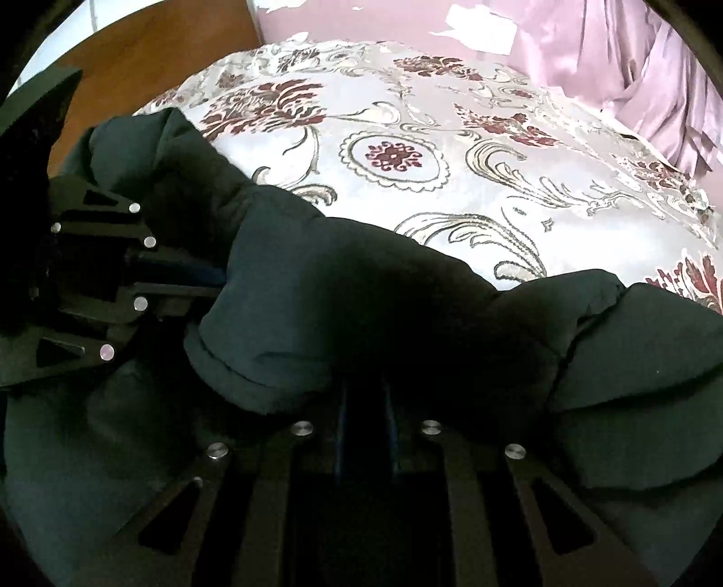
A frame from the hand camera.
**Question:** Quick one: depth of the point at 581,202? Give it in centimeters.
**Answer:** It's 17.3 centimeters away.

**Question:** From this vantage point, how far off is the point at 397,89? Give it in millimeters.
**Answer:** Around 304 millimeters.

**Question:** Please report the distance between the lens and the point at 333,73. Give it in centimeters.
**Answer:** Looks like 31.0 centimeters.

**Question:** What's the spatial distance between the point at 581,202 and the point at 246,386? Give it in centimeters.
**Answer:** About 27.6 centimeters apart.

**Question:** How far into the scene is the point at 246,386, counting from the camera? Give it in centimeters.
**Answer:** 11.2 centimeters from the camera.

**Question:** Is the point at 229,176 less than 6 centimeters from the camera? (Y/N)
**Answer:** N.

